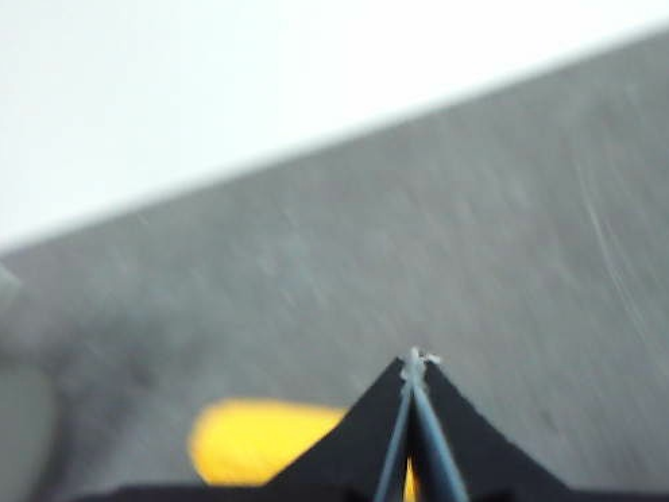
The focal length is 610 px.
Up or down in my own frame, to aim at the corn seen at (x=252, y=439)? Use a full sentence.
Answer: To face the corn seen at (x=252, y=439) head-on, the arm should shift in its camera frame down.
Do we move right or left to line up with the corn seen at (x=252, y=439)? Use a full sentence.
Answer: For alignment with the corn seen at (x=252, y=439), the direction of travel is left.
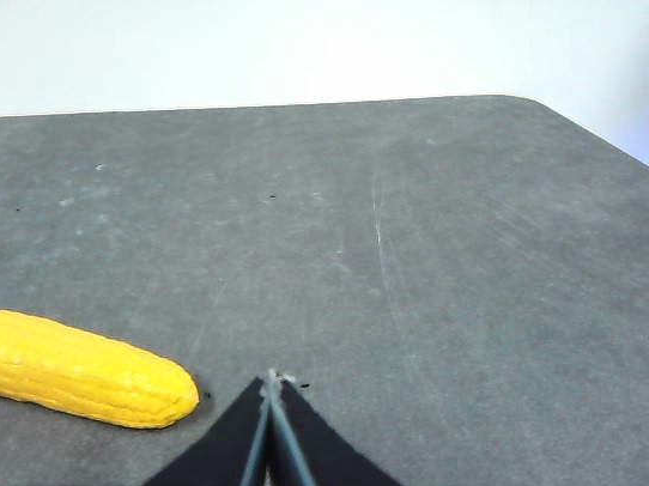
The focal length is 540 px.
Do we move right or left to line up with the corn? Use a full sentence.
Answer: For alignment with the corn, the direction of travel is left.
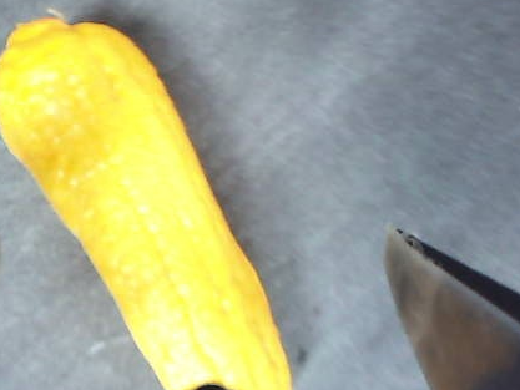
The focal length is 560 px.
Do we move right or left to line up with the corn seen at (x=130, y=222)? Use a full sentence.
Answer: For alignment with the corn seen at (x=130, y=222), the direction of travel is left.
